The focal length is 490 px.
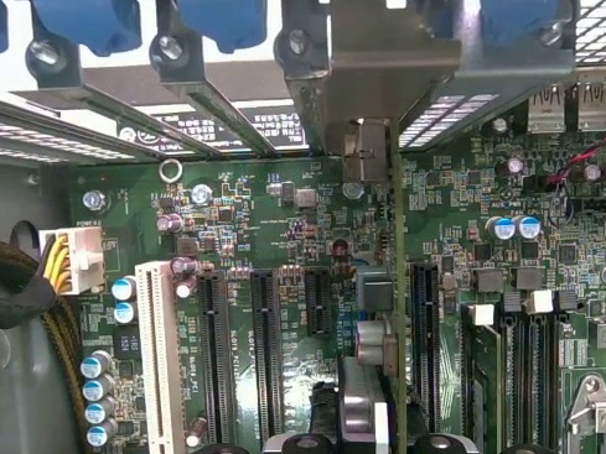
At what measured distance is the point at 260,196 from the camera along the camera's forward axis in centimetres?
19.0

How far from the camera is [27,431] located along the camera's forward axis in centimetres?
17.2

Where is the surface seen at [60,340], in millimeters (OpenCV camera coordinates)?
(-92, 43, 188)

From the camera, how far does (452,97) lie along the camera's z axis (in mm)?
93

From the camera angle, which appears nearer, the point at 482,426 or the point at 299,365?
the point at 482,426

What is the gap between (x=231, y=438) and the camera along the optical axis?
0.191 m

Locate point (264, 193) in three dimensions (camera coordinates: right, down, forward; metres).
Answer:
(-0.015, -0.013, 0.190)

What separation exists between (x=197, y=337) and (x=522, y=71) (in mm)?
154

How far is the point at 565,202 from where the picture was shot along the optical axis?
18.3 centimetres

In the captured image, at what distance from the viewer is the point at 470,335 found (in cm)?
18.1

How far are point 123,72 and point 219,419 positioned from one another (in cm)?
14.8

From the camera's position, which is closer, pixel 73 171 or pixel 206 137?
pixel 206 137

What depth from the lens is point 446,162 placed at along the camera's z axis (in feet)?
0.609

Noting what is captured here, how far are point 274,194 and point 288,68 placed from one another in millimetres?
108

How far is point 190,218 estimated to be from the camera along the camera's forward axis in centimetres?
19.1

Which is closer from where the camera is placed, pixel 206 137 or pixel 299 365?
pixel 206 137

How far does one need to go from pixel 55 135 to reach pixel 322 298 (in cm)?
10.3

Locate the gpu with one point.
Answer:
(394, 307)

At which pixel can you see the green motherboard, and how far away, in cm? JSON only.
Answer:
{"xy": [263, 208], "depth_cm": 19.0}
